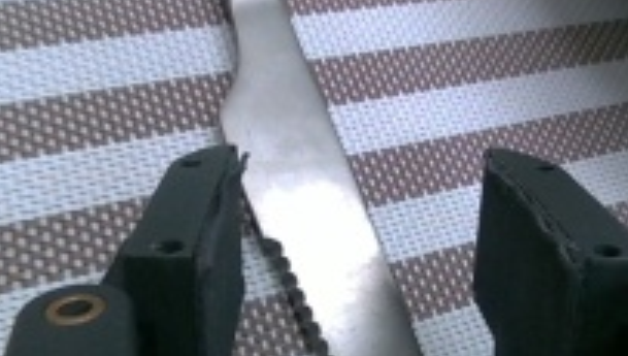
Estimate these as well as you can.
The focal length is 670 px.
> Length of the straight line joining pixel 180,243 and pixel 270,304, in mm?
42 millimeters
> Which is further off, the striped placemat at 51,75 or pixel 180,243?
the striped placemat at 51,75
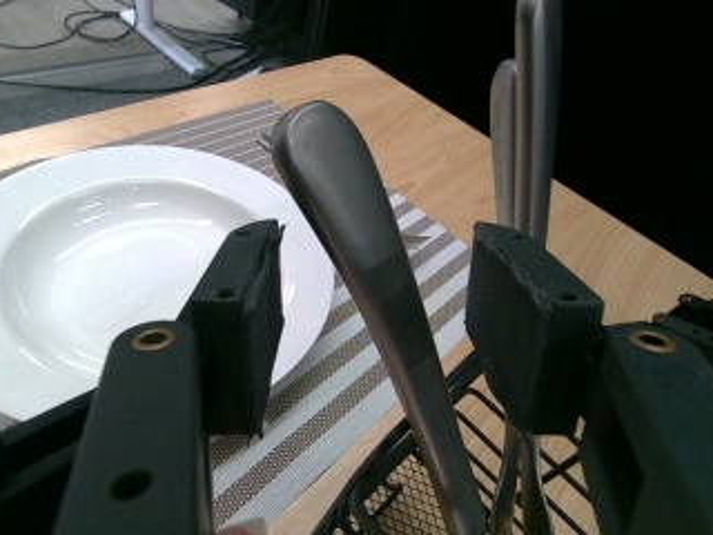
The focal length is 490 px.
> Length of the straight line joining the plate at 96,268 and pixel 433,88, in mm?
1284 millimeters
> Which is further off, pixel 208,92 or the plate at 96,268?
pixel 208,92
